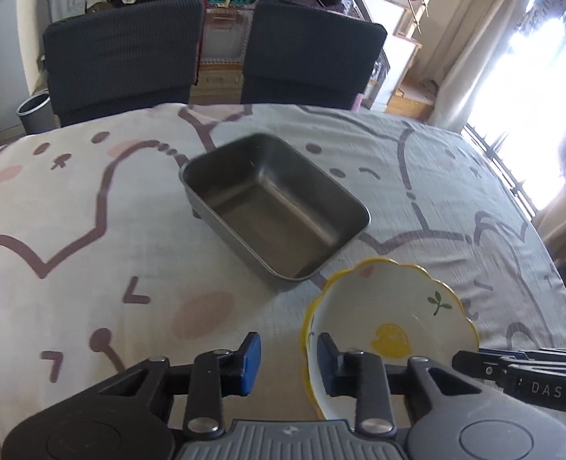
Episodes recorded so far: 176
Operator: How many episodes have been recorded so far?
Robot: 176 episodes.
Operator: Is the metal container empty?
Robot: Yes, there is nothing inside the metal container.
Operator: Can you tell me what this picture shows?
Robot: A black gripper reaches over a table covered with a patterned cloth, where a rectangular metal container sits beside a white bowl with a scalloped yellow rim, with chairs and a bright window behind.
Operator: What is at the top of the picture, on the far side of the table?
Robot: Two dark chairs.
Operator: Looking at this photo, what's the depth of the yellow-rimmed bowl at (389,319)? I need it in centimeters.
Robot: Estimated at 21.0 centimetres.
